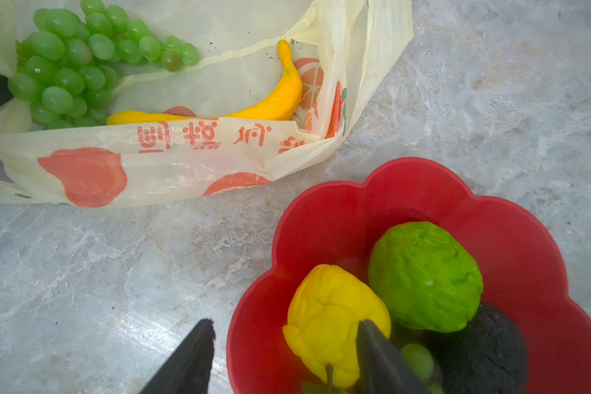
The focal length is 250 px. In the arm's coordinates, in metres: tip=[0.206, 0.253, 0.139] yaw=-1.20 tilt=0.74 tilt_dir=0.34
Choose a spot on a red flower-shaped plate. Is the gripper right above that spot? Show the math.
Red flower-shaped plate: at (528, 238)
Where the gripper would land: (287, 301)
Gap right in the image ≈ 0.183 m
Gap up in the image ≈ 0.045 m
Image right, in the arm's axes = (cos(yaw), sin(yaw)) = (cos(-1.20), sin(-1.20)) = (0.362, -0.932)
Image up, in the arm's axes = (-sin(yaw), cos(yaw)) = (0.932, 0.362)
Move = gap right × image right + gap up × image up = 0.183 × (0.362, -0.932) + 0.045 × (0.932, 0.362) = (0.108, -0.154) m
Target = tip + move = (0.206, 0.253) + (0.108, -0.154) = (0.314, 0.099) m
Length of the move = √(0.108² + (-0.154)²) = 0.188 m
Lined up (within 0.02 m)? 0.188 ≥ 0.02, so no
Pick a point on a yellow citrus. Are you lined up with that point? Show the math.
Yellow citrus: at (330, 315)
Where the gripper would land: (287, 301)
Gap right in the image ≈ 0.026 m
Gap up in the image ≈ -0.005 m
Image right, in the arm's axes = (cos(yaw), sin(yaw)) = (cos(-1.20), sin(-1.20)) = (0.362, -0.932)
Image up, in the arm's axes = (-sin(yaw), cos(yaw)) = (0.932, 0.362)
Move = gap right × image right + gap up × image up = 0.026 × (0.362, -0.932) + (-0.005) × (0.932, 0.362) = (0.005, -0.026) m
Target = tip + move = (0.206, 0.253) + (0.005, -0.026) = (0.211, 0.227) m
Length of the move = √(0.005² + (-0.026)²) = 0.026 m
Lined up (within 0.02 m)? 0.026 ≥ 0.02, so no
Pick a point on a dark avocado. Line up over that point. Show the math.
Dark avocado: at (489, 354)
Where the gripper would land: (287, 301)
Gap right in the image ≈ 0.135 m
Gap up in the image ≈ -0.029 m
Image right, in the arm's axes = (cos(yaw), sin(yaw)) = (cos(-1.20), sin(-1.20)) = (0.362, -0.932)
Image up, in the arm's axes = (-sin(yaw), cos(yaw)) = (0.932, 0.362)
Move = gap right × image right + gap up × image up = 0.135 × (0.362, -0.932) + (-0.029) × (0.932, 0.362) = (0.022, -0.136) m
Target = tip + move = (0.206, 0.253) + (0.022, -0.136) = (0.228, 0.117) m
Length of the move = √(0.022² + (-0.136)²) = 0.138 m
Lined up already (within 0.02 m)? 0.138 ≥ 0.02, so no
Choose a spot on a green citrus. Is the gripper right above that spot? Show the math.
Green citrus: at (425, 277)
Where the gripper would land: (287, 301)
Gap right in the image ≈ 0.086 m
Gap up in the image ≈ 0.018 m
Image right, in the arm's axes = (cos(yaw), sin(yaw)) = (cos(-1.20), sin(-1.20)) = (0.362, -0.932)
Image up, in the arm's axes = (-sin(yaw), cos(yaw)) = (0.932, 0.362)
Move = gap right × image right + gap up × image up = 0.086 × (0.362, -0.932) + 0.018 × (0.932, 0.362) = (0.048, -0.074) m
Target = tip + move = (0.206, 0.253) + (0.048, -0.074) = (0.254, 0.179) m
Length of the move = √(0.048² + (-0.074)²) = 0.088 m
Lined up (within 0.02 m)? 0.088 ≥ 0.02, so no
